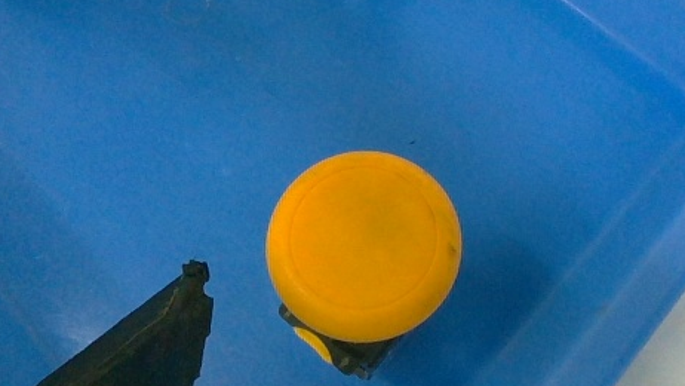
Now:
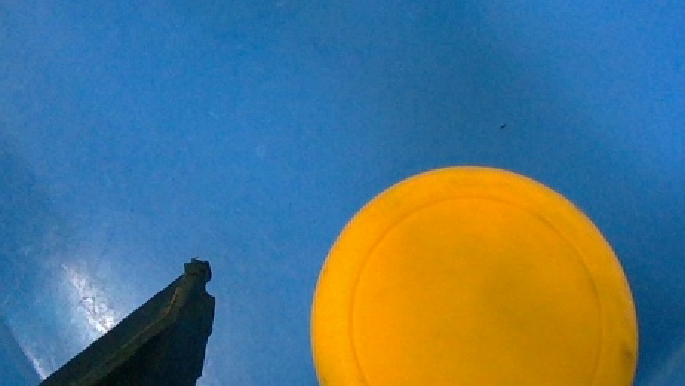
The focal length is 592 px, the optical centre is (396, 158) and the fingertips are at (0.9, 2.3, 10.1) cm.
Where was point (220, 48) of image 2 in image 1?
[191, 94]
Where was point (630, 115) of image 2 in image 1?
[506, 128]
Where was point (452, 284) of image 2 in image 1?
[349, 217]
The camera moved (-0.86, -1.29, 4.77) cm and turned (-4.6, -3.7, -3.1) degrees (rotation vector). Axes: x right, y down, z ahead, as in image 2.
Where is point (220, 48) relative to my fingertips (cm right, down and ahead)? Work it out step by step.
Same point in image 1: (191, 94)
Lens distortion: small
Corrected for the turn = (191, 94) rotated by (4.6, 3.7, 3.1) degrees = (236, 37)
Disparity in x = 236 - 220 = 16 px
Pixels from centre = 236 - 396 = -160 px
Depth = (focal length * move right - pixels from centre * move ahead) / disparity = (592 * (-0.86) - (-160) * 4.77) / 16 = (-509.12 - (-763.2)) / 16 = 254.08 / 16 = 15.9 cm
Right of the camera = (x - centre x) * depth / focal length = (220 - 396) * 15.9 / 592 = -4.7 cm
Down from the camera = (y - centre y) * depth / focal length = (48 - 158) * 15.9 / 592 = -3.0 cm
Offset = (right, down, depth) - fingertips = (-4.7, -3.0, 15.9) - (0.9, 2.3, 10.1) = (-5.6, -5.3, 5.8) cm
Between the fingers? no
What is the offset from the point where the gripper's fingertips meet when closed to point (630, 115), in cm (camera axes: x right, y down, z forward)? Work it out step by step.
Same point in image 1: (506, 128)
Lens distortion: small
Corrected for the turn = (506, 128) rotated by (4.6, 3.7, 3.1) degrees = (550, 86)
Disparity in x = 550 - 630 = -80 px
Pixels from centre = 550 - 396 = 154 px
Depth = (focal length * move right - pixels from centre * move ahead) / disparity = (592 * (-0.86) - 154 * 4.77) / (-80) = (-509.12 - 734.58) / (-80) = -1243.7 / (-80) = 15.5 cm
Right of the camera = (x - centre x) * depth / focal length = (630 - 396) * 15.5 / 592 = 6.1 cm
Down from the camera = (y - centre y) * depth / focal length = (115 - 158) * 15.5 / 592 = -1.1 cm
Offset = (right, down, depth) - fingertips = (6.1, -1.1, 15.5) - (0.9, 2.3, 10.1) = (5.2, -3.4, 5.4) cm
Between the fingers? no
